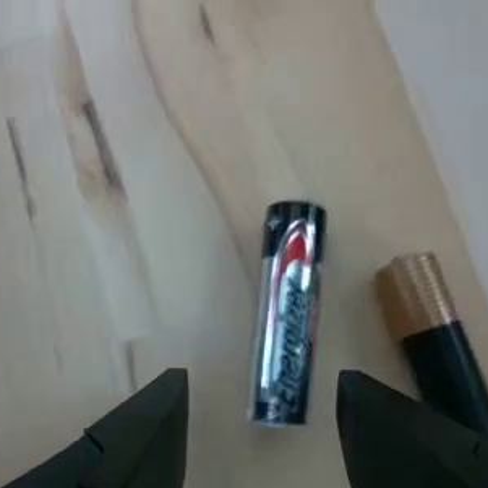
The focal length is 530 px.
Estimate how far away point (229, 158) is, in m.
0.132
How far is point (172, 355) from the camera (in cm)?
12.3
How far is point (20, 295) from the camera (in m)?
0.126
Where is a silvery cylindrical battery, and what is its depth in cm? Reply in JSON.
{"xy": [294, 227], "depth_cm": 11.6}
